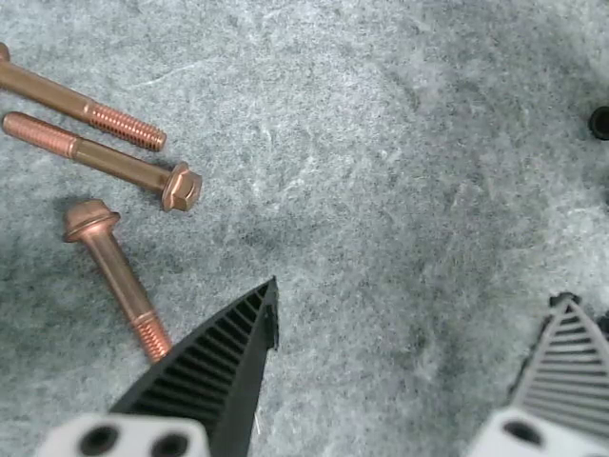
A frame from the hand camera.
**Please verify whether the lens is less than 10 centimetres from the point at (110, 160).**
no

**Kindly provide the distance between the long bolt at pixel (86, 104) and the point at (110, 160).**
Taking depth into account, the long bolt at pixel (86, 104) and the point at (110, 160) are 2.5 centimetres apart.

**what's the real distance the point at (371, 30) to the point at (314, 100)**
Measured in 3D, the distance from the point at (371, 30) to the point at (314, 100) is 5.0 centimetres.

**What's the spatial distance between the point at (35, 367) and the point at (177, 430)?**
distance from the point at (35, 367) to the point at (177, 430) is roughly 11.0 centimetres

